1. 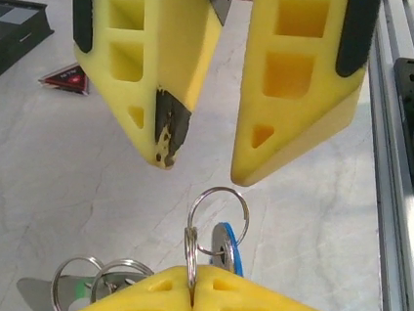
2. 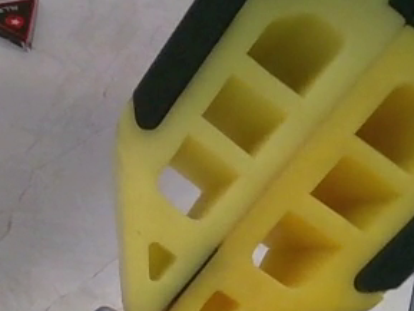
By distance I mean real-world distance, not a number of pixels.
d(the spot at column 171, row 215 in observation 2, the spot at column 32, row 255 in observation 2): 24.3 cm
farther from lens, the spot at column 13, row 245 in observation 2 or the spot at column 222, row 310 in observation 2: the spot at column 13, row 245 in observation 2
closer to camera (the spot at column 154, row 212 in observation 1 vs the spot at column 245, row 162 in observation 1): the spot at column 245, row 162 in observation 1
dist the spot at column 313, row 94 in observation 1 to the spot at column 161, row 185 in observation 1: 27.6 cm
